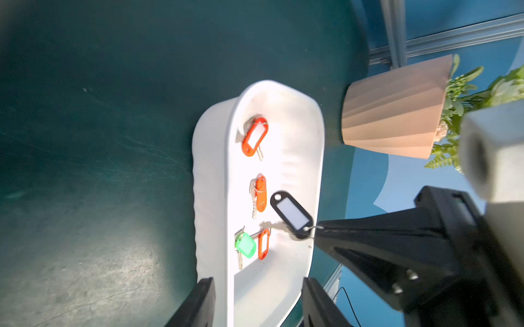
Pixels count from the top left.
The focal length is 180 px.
Ignoring left-right and up-down, how far ahead of the fingers along the gripper's axis is the orange-tagged key at (261,181)? No need to be exact.
14 cm
Distance of the green tag from the lens? No need to be exact.
23 cm
Measure the sideways offset of the green tag from the jaws. No need to be exact.
left: 2 cm
